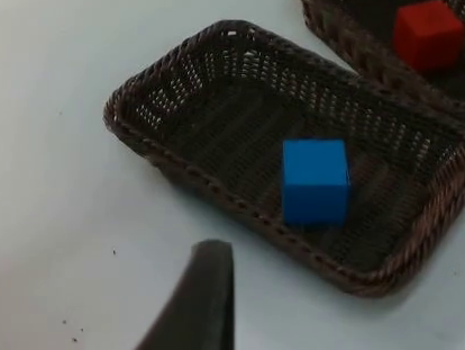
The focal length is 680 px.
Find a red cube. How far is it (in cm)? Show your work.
Location: (427, 29)
Endpoints: (393, 44), (464, 28)
Size in pixels = sqrt((464 - 393)^2 + (44 - 28)^2) = 73 px
Physical size: about 7.0 cm
Depth = focal length * physical size / size in pixels = 680 * 7.0 / 73 = 65.2 cm
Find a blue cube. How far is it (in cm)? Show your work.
Location: (315, 169)
Endpoints: (315, 140), (315, 223)
Size in pixels = 223 - 140 = 83 px
Physical size: about 6.7 cm
Depth = focal length * physical size / size in pixels = 680 * 6.7 / 83 = 54.9 cm
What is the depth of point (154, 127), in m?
0.631
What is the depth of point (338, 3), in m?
0.794
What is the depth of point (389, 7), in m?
0.790
